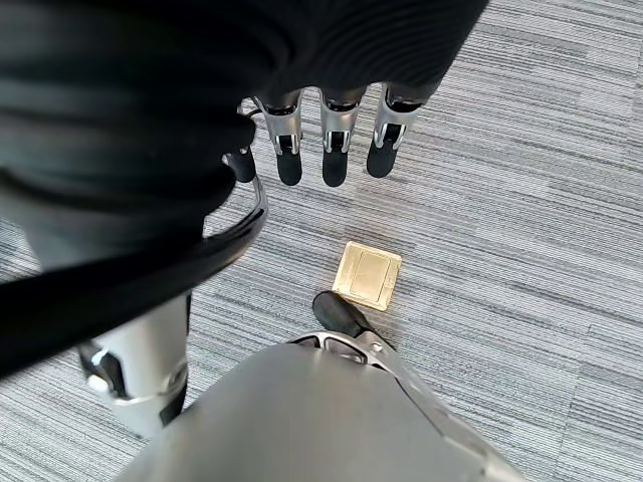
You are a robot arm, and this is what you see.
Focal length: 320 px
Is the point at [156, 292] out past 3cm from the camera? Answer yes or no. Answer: yes
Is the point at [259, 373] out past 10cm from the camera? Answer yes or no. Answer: yes
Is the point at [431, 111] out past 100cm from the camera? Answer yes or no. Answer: no
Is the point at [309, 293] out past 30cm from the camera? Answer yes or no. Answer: yes
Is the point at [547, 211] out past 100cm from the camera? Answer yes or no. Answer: no
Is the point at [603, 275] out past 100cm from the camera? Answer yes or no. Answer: no
